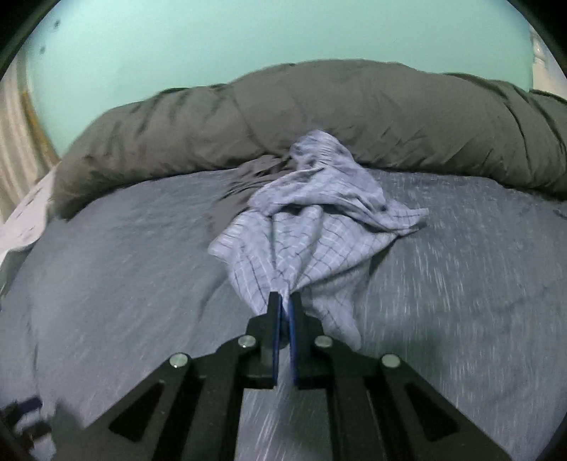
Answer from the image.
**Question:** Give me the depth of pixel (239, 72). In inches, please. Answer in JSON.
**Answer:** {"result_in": 19}

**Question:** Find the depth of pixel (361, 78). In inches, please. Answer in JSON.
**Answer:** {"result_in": 11}

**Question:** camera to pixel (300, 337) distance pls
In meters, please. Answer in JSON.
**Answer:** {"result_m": 0.09}

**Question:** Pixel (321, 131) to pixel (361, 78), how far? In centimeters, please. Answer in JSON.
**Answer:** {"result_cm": 15}

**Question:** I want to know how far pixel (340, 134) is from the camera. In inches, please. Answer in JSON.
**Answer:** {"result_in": 12}

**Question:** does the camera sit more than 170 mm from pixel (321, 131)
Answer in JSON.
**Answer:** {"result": true}

